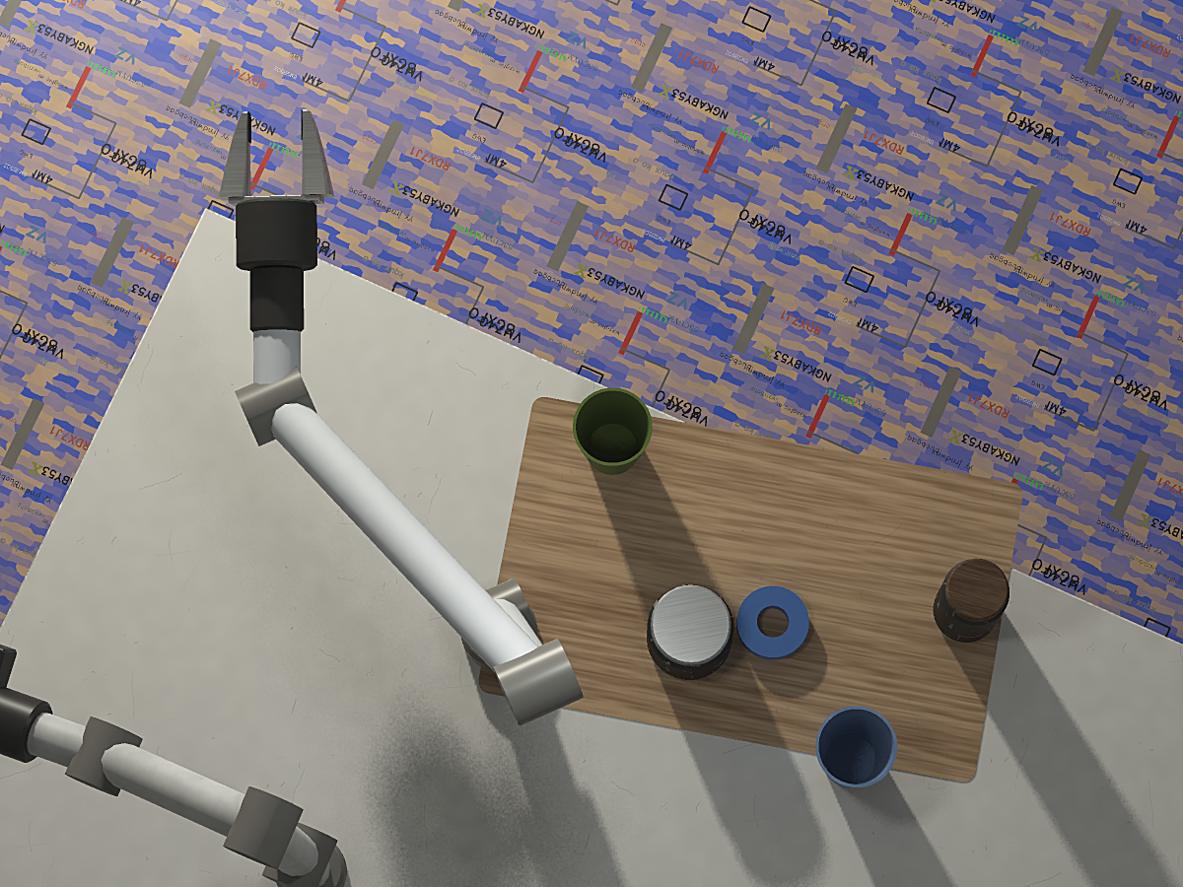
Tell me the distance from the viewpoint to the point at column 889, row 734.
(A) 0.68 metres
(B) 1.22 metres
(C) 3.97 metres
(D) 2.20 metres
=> C
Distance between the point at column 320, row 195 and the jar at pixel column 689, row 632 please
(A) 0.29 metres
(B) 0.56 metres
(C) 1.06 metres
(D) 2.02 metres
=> B
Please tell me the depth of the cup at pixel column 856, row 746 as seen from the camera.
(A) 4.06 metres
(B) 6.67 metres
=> A
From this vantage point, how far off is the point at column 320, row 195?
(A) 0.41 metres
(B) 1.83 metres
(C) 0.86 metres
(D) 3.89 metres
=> D
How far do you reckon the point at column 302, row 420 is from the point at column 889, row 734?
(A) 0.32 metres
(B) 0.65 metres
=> B
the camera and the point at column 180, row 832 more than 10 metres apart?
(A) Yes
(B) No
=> B
